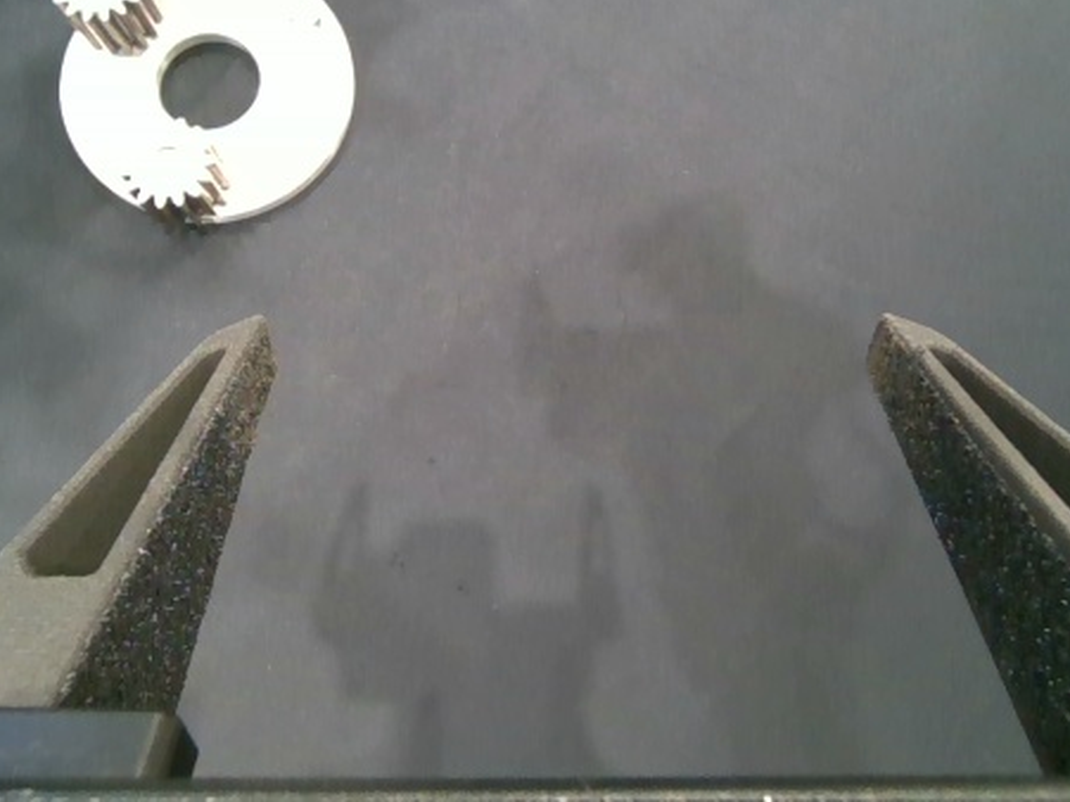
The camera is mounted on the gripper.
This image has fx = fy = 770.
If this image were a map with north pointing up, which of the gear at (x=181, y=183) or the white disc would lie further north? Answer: The white disc
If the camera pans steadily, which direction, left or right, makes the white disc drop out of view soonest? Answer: Right
